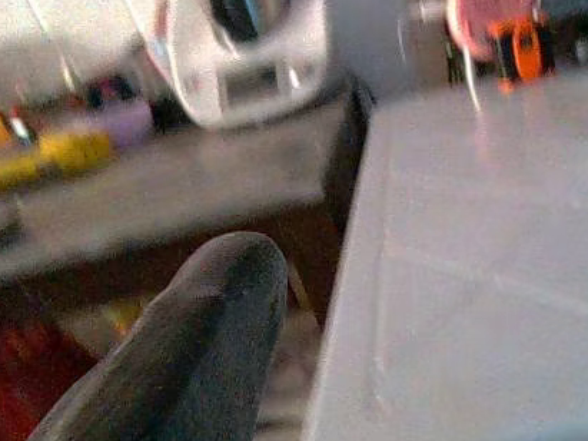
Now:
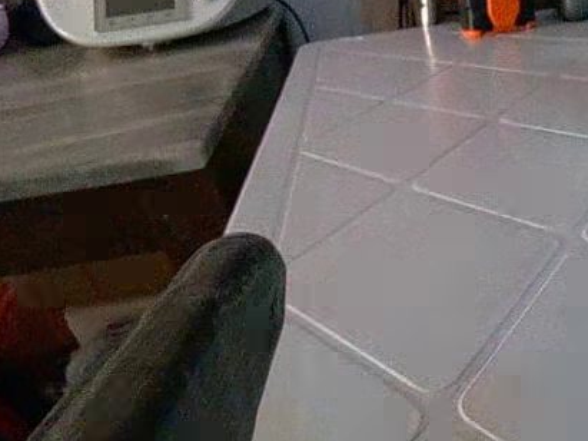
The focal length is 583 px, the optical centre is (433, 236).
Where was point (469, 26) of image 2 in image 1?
[504, 79]
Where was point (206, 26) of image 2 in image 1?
[302, 103]
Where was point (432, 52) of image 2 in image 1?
[477, 102]
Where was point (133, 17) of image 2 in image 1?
[248, 102]
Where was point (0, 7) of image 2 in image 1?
[145, 105]
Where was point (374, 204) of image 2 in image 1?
[442, 201]
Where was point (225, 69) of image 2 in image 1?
[318, 132]
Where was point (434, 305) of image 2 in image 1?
[481, 244]
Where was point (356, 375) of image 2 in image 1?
[441, 276]
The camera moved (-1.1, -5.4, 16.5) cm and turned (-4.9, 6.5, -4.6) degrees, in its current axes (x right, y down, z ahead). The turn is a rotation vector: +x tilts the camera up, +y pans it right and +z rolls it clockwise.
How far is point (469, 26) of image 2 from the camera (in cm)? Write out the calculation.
In image 1: (504, 79)
Lens distortion: small
Corrected for the turn = (504, 79) rotated by (4.9, -6.5, 4.6) degrees = (453, 29)
Parallax in x = 453 - 469 = -16 px
Pixels from centre = 453 - 433 = 20 px
Depth = (focal length * move right - pixels from centre * move ahead) / parallax = (583 * (-1.1) - 20 * 16.5) / (-16) = (-641.3 - 330) / (-16) = -971.3 / (-16) = 60.7 cm
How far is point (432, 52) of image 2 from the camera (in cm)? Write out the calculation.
In image 1: (477, 102)
Lens distortion: small
Corrected for the turn = (477, 102) rotated by (4.9, -6.5, 4.6) degrees = (424, 50)
Parallax in x = 424 - 432 = -8 px, too small to triangulate
Depth ≈ 57.6 cm
